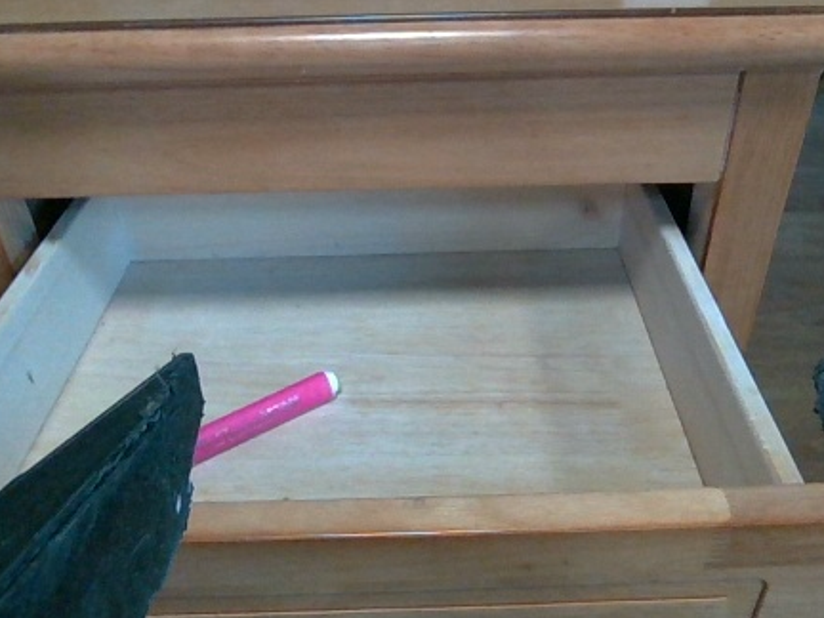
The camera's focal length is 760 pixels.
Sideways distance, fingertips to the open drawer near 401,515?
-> Left 1.9 cm
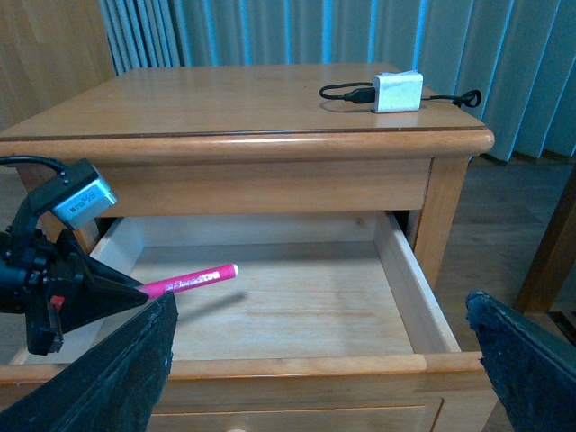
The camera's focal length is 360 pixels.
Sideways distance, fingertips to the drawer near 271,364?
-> Left 1.9 cm
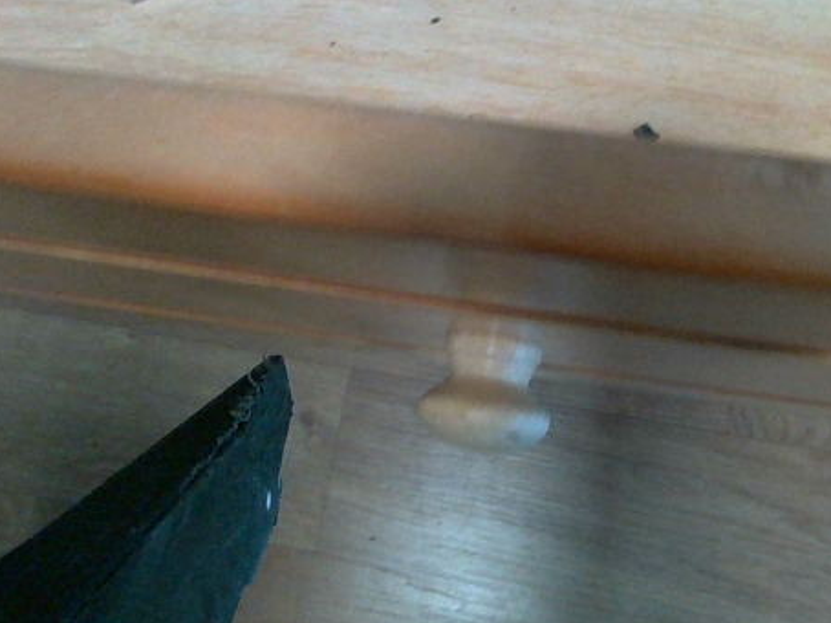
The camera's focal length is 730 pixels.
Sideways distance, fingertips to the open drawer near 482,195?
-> Left 1.1 cm
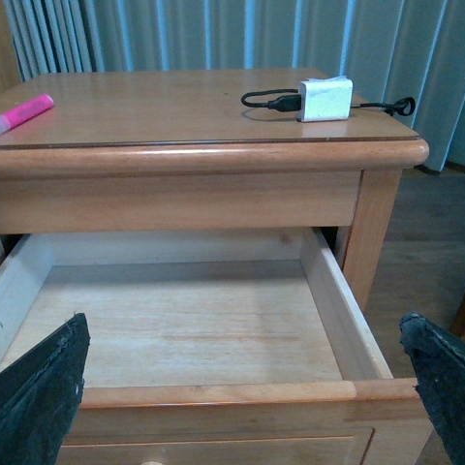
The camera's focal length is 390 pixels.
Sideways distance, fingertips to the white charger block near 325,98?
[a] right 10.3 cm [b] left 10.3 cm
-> [a] right 10.3 cm
